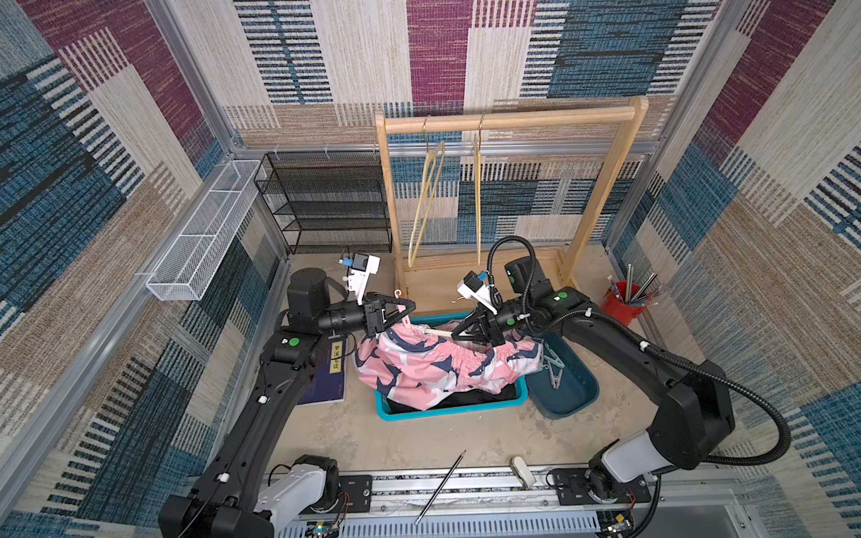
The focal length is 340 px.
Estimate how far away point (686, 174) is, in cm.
88.4
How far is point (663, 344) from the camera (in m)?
1.002
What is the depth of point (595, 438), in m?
0.825
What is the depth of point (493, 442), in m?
0.821
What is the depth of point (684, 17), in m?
0.743
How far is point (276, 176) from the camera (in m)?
0.989
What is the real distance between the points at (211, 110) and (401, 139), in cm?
47.4
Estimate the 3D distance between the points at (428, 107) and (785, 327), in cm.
89.8
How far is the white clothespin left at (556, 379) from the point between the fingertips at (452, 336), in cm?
36.2
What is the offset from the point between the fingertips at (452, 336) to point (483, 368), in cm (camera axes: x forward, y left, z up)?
-0.3, -6.5, -6.9
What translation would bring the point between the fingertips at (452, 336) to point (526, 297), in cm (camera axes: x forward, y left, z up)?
-9.7, -13.1, 8.6
